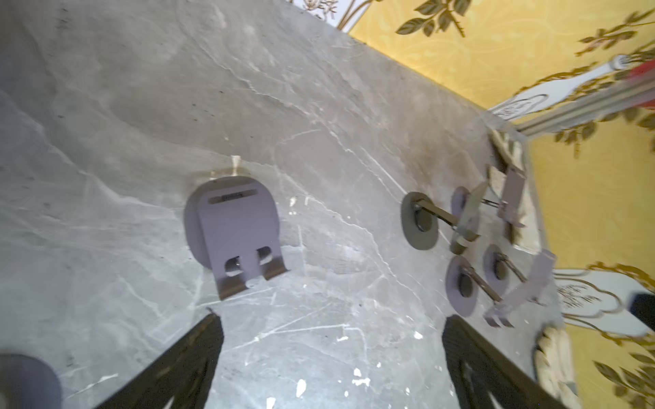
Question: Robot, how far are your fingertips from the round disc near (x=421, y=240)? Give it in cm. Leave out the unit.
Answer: 28.1

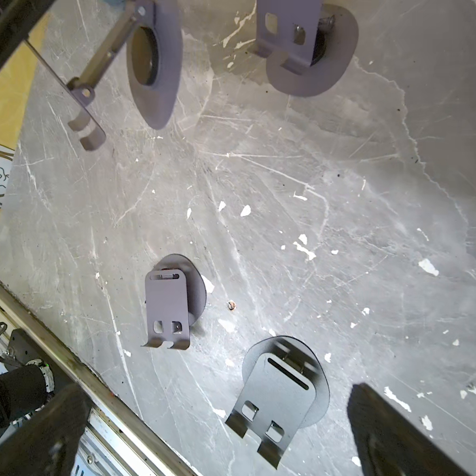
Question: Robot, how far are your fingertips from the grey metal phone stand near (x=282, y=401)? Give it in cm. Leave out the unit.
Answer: 19.6

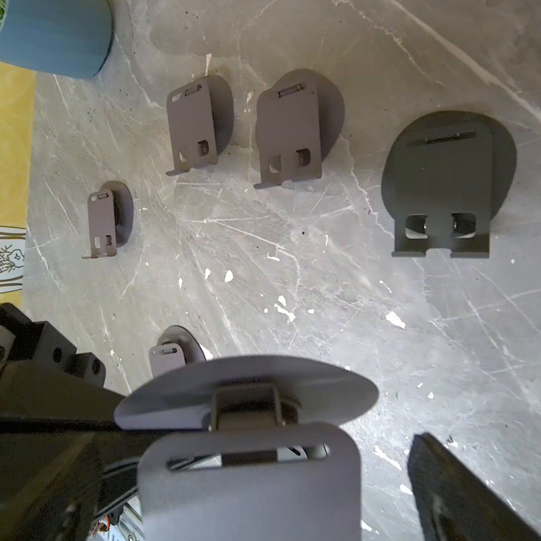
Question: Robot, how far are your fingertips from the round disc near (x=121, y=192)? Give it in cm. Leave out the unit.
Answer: 40.8

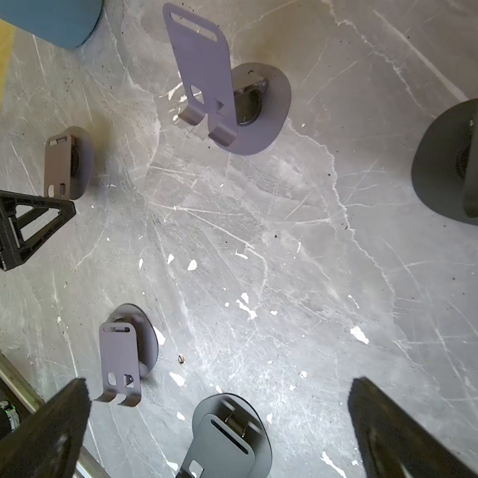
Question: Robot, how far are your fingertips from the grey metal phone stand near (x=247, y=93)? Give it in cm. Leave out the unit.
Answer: 23.4

